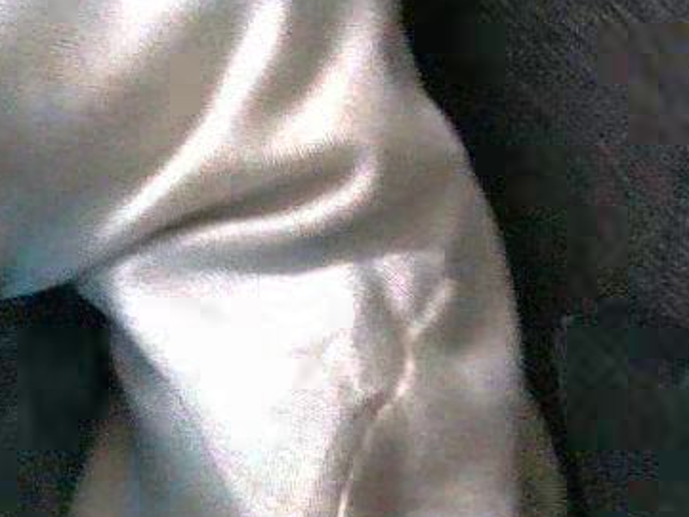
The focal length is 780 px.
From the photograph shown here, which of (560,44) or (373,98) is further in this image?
(560,44)

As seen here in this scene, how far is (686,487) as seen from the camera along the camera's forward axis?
7.4 cm

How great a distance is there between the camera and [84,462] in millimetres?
86

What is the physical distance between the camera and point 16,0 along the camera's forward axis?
72mm

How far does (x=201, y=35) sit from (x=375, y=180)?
0.079 feet

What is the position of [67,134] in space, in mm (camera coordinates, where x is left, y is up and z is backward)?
(27, 12, -75)

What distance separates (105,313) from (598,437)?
0.184 feet

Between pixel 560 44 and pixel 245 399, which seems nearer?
pixel 245 399

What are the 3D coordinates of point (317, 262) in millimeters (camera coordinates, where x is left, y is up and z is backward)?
(3, -1, -86)

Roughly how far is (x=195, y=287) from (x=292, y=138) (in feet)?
0.064

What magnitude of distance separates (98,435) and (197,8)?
0.049 meters

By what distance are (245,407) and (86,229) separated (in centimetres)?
2.5

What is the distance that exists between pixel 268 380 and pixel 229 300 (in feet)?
0.034

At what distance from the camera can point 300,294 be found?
0.085 m

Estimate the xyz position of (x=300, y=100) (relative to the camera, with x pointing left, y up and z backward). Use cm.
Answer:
(0.5, 1.7, -8.5)

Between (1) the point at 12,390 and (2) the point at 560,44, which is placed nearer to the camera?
(1) the point at 12,390

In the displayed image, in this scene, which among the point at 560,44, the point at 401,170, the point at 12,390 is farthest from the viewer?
the point at 560,44

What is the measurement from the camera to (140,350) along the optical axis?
0.085m

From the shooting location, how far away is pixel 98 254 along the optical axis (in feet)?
0.271

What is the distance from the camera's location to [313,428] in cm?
7.7

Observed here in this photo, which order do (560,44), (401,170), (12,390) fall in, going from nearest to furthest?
(12,390) < (401,170) < (560,44)

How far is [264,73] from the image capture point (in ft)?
0.271

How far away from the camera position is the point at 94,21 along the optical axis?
0.075 metres
